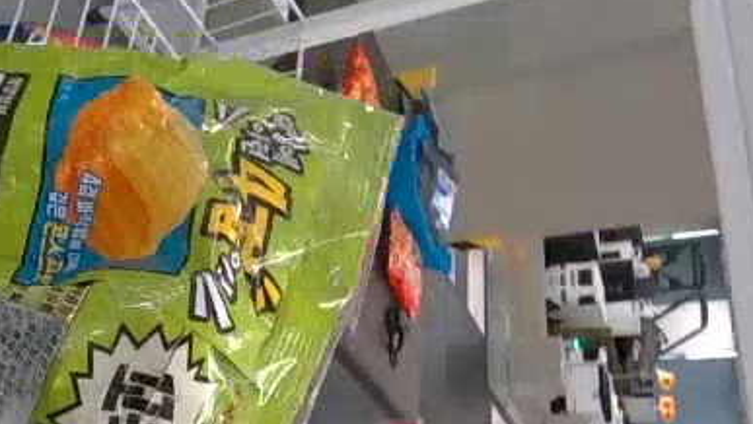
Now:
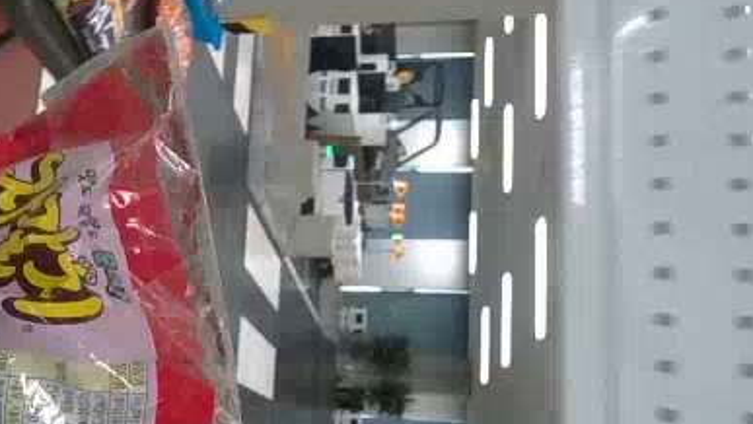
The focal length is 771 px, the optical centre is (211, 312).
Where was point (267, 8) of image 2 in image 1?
[494, 226]
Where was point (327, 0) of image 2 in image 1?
[555, 213]
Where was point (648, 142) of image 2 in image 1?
out of view
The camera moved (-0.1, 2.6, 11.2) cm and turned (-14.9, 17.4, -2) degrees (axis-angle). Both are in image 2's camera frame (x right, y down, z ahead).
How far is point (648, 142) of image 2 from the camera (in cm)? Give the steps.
In image 1: out of view, so can't triangulate
Estimated depth ~ 26.4 cm
